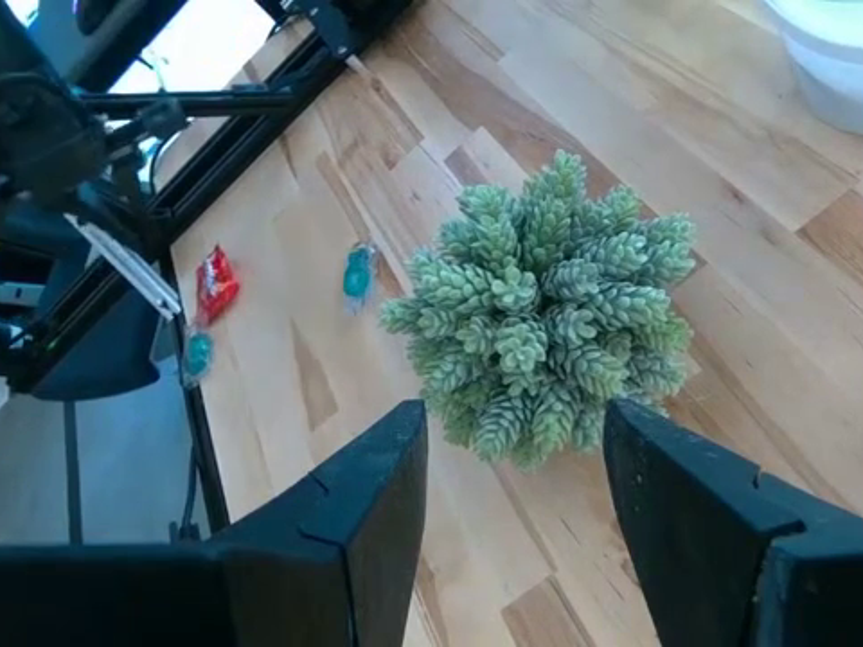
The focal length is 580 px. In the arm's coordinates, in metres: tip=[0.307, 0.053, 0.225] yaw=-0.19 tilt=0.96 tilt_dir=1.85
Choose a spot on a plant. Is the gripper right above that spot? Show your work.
Plant: at (540, 322)
Spot straight below the gripper: (744, 540)
Offset right in the image ≈ -0.047 m
Offset up in the image ≈ 0.081 m
Image right, in the arm's axes = (cos(yaw), sin(yaw)) = (cos(-0.19), sin(-0.19)) = (0.982, -0.189)
Image up, in the arm's axes = (-sin(yaw), cos(yaw)) = (0.189, 0.982)
Move = offset right * image right + offset up * image up = -0.047 * (0.982, -0.189) + 0.081 * (0.189, 0.982) = (-0.031, 0.088) m
New position = tip + move = (0.307, 0.053) + (-0.031, 0.088) = (0.276, 0.141) m
Distance to move = sqrt((-0.031)^2 + 0.088^2) = 0.093 m
Lined up (within 0.02 m)? 0.093 >= 0.02, so no
